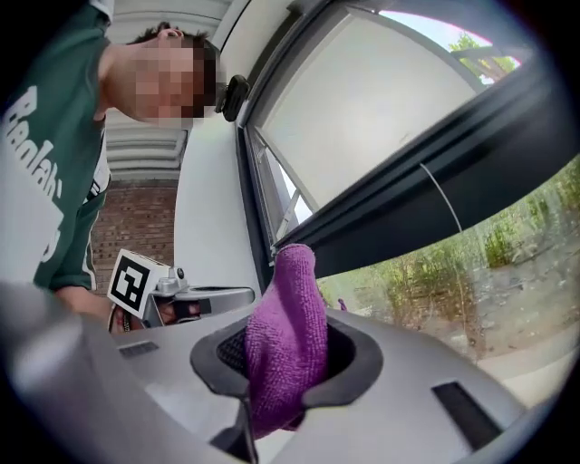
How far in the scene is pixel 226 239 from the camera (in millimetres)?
413

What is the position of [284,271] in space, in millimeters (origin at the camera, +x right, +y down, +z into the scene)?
(-4, 25, 96)

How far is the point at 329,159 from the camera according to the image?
1.569ft

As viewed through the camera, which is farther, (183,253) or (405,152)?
(183,253)

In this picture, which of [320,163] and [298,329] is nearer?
[298,329]

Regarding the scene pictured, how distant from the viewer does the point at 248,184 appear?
0.51m

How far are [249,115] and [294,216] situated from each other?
58.8 centimetres

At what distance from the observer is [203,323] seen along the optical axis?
0.215 feet

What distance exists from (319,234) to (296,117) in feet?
1.94

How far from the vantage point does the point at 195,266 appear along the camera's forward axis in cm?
33.2

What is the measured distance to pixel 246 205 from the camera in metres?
0.49

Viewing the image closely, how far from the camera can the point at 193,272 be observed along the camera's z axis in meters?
0.33

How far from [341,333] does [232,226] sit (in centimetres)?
44.9

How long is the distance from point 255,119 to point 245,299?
2.693 feet

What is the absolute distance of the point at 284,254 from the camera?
102mm

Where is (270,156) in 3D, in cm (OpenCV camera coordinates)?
(-9.9, -40.1, 62.1)

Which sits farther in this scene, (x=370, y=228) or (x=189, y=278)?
(x=189, y=278)

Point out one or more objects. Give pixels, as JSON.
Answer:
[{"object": "cloth", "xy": [290, 336]}]
